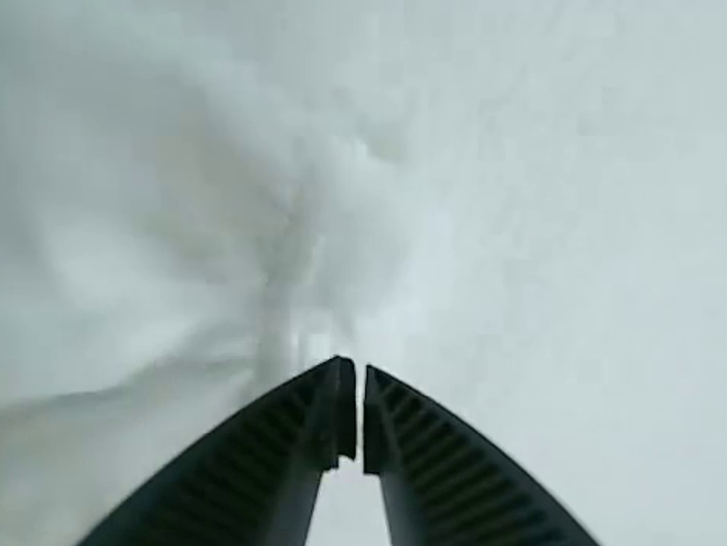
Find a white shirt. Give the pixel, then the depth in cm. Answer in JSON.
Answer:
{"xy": [133, 238], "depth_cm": 15.3}

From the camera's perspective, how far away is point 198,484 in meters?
0.097

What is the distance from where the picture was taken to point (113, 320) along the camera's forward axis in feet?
0.520

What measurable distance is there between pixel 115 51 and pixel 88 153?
2.1 centimetres

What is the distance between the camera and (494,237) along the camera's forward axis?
15.5 centimetres

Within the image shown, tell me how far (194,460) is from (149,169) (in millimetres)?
71

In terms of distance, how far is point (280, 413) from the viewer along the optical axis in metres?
0.115

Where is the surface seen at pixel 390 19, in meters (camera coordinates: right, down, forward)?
(0.005, -0.051, 0.141)

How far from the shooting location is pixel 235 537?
88mm

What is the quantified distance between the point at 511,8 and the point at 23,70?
98mm

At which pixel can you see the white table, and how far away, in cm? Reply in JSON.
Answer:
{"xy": [689, 192], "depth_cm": 15.3}

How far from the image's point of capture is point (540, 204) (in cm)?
15.3

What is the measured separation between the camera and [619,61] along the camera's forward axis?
0.144 m

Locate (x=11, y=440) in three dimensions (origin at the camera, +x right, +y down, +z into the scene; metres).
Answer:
(-0.082, 0.039, 0.166)

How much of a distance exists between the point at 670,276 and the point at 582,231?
2.4cm

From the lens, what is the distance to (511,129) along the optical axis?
148 millimetres
